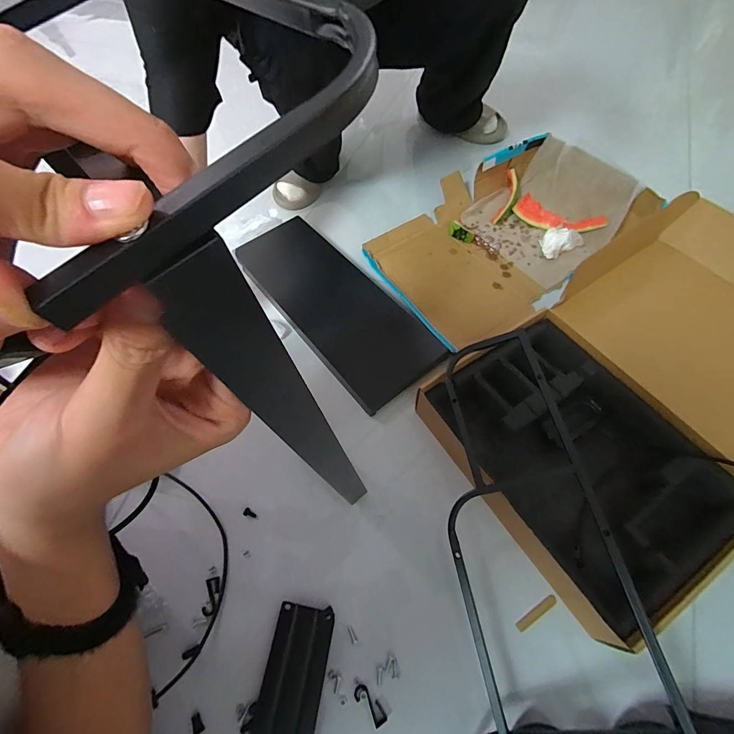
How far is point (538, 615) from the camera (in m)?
0.433
